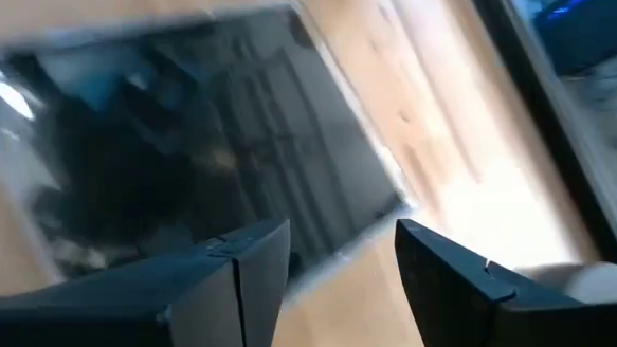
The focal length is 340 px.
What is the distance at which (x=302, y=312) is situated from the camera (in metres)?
0.134

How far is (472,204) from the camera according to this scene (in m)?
0.200

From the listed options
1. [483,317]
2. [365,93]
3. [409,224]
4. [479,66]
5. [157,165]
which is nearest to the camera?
[483,317]

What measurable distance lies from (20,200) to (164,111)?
0.054 metres

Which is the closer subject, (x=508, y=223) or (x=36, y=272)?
(x=36, y=272)

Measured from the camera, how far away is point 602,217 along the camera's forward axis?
249 mm

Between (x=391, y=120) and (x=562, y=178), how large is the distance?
0.539 feet

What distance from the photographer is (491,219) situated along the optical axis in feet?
0.667

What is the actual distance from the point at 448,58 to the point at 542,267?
147 millimetres

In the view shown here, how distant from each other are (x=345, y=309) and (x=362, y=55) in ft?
0.447

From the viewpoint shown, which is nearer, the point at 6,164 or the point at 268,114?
the point at 6,164

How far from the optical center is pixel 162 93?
0.136 meters

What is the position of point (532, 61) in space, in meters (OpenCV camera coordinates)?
(0.174, -0.087, 0.262)

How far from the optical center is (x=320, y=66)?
178 mm

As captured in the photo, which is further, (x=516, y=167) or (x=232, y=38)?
(x=516, y=167)

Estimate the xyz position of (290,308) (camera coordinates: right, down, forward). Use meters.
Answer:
(-0.007, 0.052, 0.133)

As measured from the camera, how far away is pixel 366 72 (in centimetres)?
19.3

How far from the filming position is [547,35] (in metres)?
2.115

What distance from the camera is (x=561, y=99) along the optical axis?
261 millimetres

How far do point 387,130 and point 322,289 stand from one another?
0.092 meters

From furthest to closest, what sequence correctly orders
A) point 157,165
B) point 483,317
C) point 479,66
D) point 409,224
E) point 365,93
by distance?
1. point 479,66
2. point 365,93
3. point 157,165
4. point 409,224
5. point 483,317

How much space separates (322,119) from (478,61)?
0.512 ft

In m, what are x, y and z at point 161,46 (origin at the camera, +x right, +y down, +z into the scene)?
(-0.060, -0.052, 0.141)
